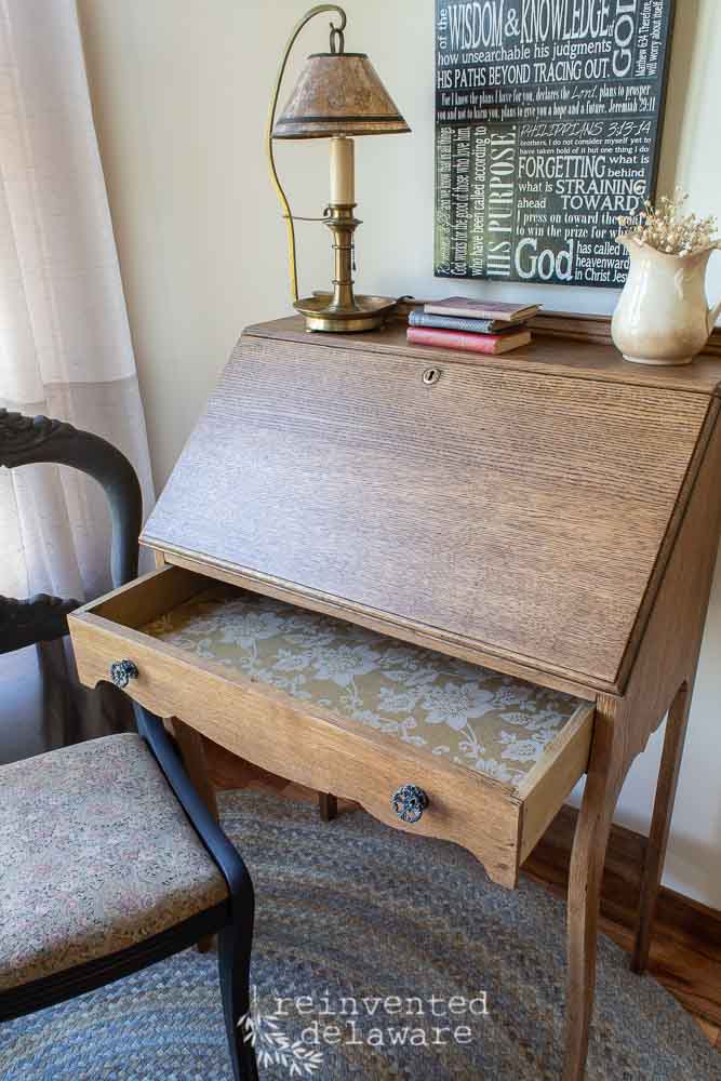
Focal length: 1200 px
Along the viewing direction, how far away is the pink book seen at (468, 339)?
About 1.71 meters.
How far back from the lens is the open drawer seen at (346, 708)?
I'd estimate 1.63 meters.
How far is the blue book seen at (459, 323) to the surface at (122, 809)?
They're about 0.85 meters apart.
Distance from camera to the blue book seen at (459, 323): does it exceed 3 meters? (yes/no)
No.
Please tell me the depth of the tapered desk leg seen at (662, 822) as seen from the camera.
About 1.89 meters.
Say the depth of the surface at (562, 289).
The depth is 1.88 meters.
